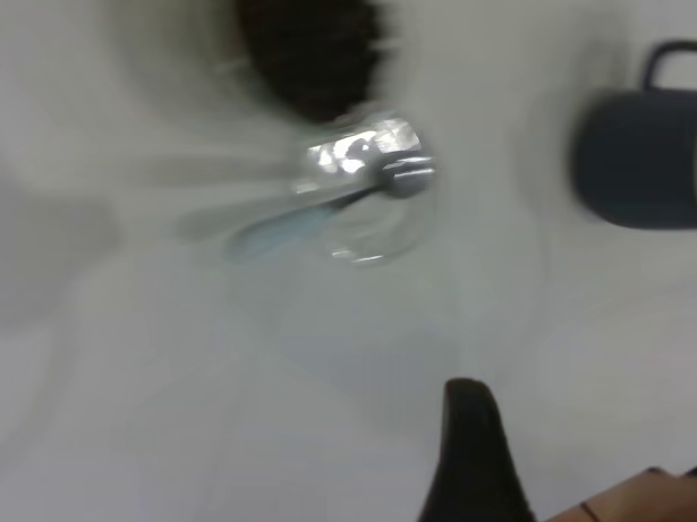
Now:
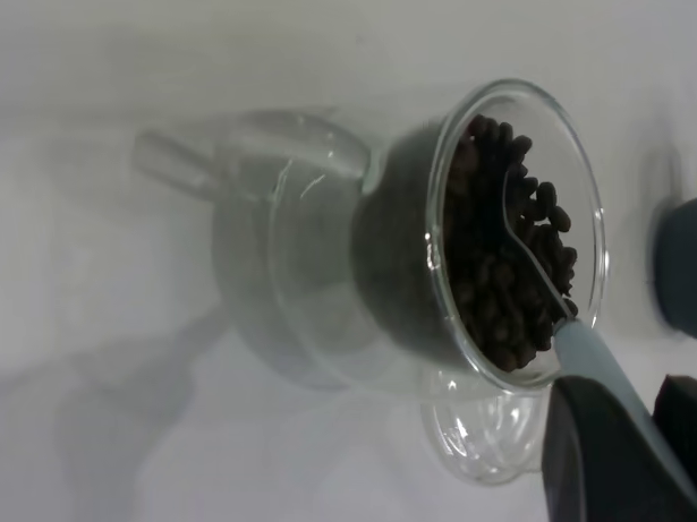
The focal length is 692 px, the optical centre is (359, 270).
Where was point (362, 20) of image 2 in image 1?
out of view
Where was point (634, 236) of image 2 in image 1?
[555, 113]
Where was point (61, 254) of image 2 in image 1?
out of view
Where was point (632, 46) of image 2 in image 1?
out of view
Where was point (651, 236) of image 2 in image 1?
[575, 118]
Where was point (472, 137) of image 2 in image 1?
out of view
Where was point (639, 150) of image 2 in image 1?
[582, 36]
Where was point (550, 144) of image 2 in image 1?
out of view
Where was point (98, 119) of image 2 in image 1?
out of view
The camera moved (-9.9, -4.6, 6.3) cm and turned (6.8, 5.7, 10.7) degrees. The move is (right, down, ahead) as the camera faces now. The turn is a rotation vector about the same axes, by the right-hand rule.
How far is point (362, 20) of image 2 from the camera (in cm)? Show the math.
In image 1: out of view, so can't triangulate
Depth by eye ≈ 28.0 cm
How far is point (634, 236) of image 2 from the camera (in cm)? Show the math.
In image 1: (555, 113)
Lens distortion: small
Corrected for the turn = (555, 113) rotated by (-6.8, -5.7, -10.7) degrees = (456, 174)
Shift in x = 456 - 634 = -178 px
Pixels from centre = 456 - 359 = 97 px
Depth = (focal length · move right - pixels from centre · move ahead) / shift = (692 · (-9.9) - 97 · 6.3) / (-178) = (-6850.8 - 611.1) / (-178) = -7461.9 / (-178) = 41.9 cm
